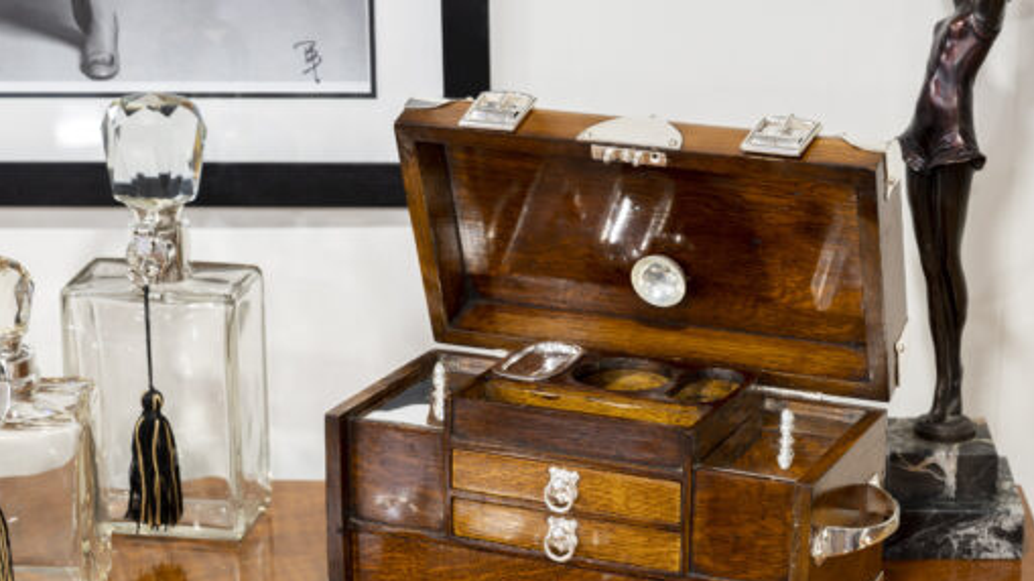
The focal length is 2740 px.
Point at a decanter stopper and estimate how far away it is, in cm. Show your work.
Position in the image: (155, 175)
Endpoints: (153, 94), (157, 281)
Apparent size = sqrt((157 - 153)^2 + (281 - 94)^2) = 187 px
Real size ≈ 12.4 cm
Depth = focal length * real size / apparent size = 2740 * 12.4 / 187 = 181.7 cm
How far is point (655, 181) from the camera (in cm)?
171.7
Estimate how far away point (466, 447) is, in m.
1.675
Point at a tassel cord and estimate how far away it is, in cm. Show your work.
Position in the image: (153, 454)
Endpoints: (145, 285), (157, 527)
Apparent size = sqrt((157 - 145)^2 + (527 - 285)^2) = 242 px
Real size ≈ 16.4 cm
Depth = focal length * real size / apparent size = 2740 * 16.4 / 242 = 185.7 cm
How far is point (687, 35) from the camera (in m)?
1.936
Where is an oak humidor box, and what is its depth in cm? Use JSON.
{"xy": [612, 464], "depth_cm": 163.7}
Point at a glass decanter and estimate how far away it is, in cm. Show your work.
Position in the image: (169, 338)
Endpoints: (137, 98), (198, 537)
Apparent size = sqrt((198 - 137)^2 + (537 - 98)^2) = 443 px
Real size ≈ 30.3 cm
Depth = focal length * real size / apparent size = 2740 * 30.3 / 443 = 187.4 cm
